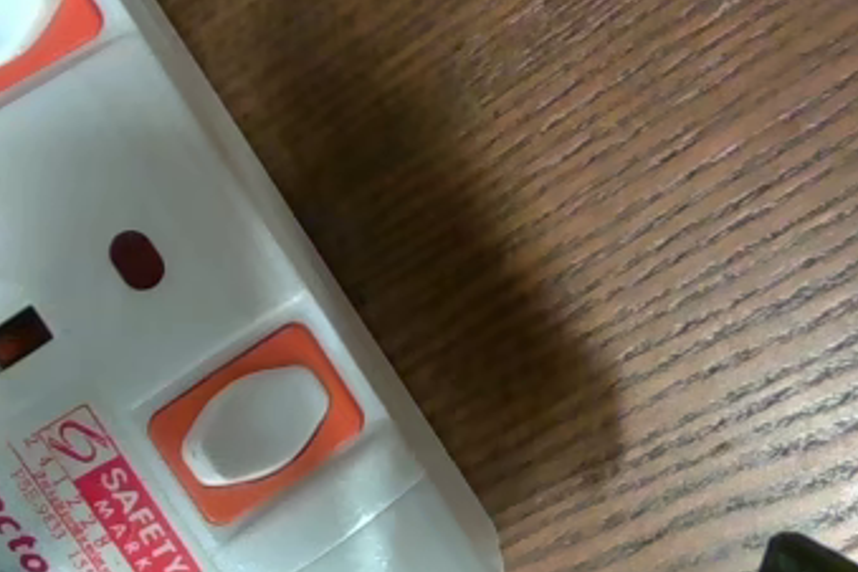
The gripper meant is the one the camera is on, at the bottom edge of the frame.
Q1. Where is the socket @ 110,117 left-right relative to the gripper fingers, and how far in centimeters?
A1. 3 cm left

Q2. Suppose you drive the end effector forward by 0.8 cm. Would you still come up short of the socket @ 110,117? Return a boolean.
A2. true

